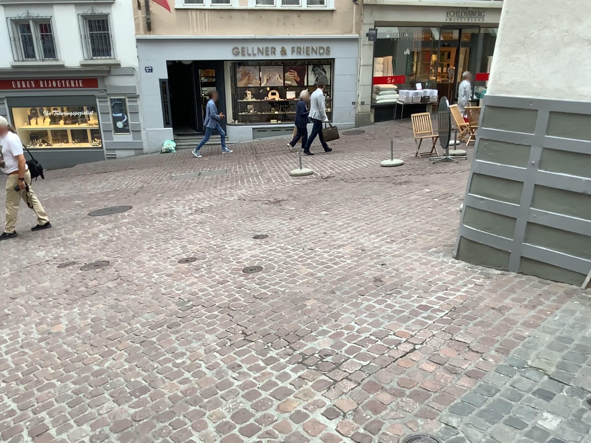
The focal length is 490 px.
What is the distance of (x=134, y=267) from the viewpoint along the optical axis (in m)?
4.96

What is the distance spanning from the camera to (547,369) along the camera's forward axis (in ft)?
8.13

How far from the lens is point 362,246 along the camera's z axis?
4809mm

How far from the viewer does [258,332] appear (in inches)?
129

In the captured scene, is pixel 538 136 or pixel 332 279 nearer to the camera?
pixel 538 136

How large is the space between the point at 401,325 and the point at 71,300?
2.89 m

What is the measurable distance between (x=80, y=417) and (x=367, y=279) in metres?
2.29

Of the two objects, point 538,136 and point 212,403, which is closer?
point 212,403

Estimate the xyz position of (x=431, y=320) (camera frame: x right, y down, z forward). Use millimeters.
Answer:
(900, 631, 3123)

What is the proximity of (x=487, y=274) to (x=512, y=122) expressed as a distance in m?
1.18

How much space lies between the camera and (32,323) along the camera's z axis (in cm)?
392

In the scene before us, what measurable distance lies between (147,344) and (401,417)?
1815mm

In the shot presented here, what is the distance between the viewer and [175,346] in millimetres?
3227

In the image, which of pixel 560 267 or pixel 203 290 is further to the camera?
pixel 203 290

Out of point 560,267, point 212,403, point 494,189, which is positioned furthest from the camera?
point 494,189

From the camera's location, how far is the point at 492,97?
3855 mm

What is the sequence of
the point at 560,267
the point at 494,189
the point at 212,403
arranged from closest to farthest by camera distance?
the point at 212,403
the point at 560,267
the point at 494,189

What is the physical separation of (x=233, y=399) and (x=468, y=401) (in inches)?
46.0

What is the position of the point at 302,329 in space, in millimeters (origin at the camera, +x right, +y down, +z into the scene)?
(78, 714, 3232)

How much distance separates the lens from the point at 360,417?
2295 millimetres

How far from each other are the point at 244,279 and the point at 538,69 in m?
2.82

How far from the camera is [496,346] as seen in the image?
108 inches

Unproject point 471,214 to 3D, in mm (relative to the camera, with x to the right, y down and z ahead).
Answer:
(1514, -60, 4113)
